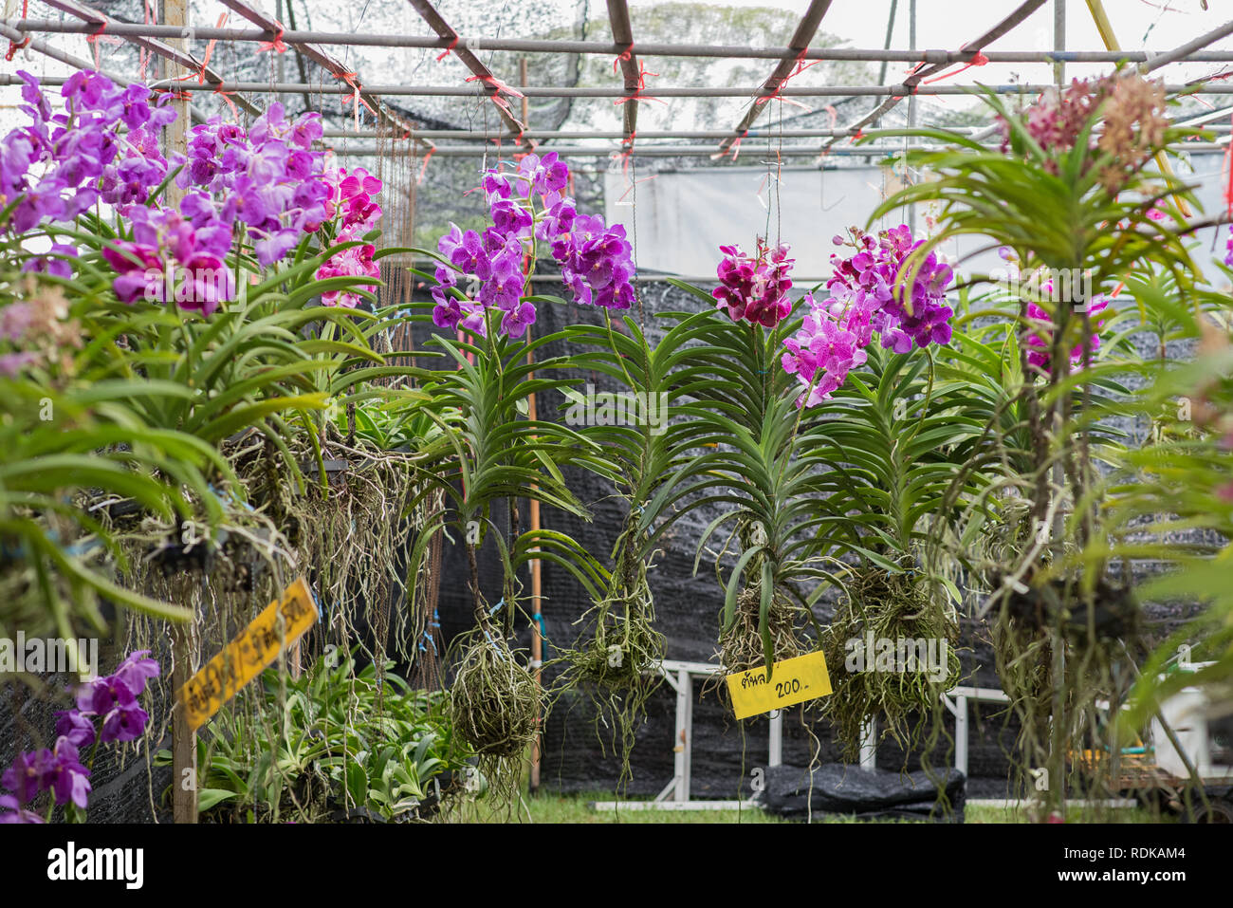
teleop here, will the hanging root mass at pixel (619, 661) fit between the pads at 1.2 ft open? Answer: yep
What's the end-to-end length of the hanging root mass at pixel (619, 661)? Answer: 1 ft
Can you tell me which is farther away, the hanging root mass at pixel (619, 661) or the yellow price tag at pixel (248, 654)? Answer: the hanging root mass
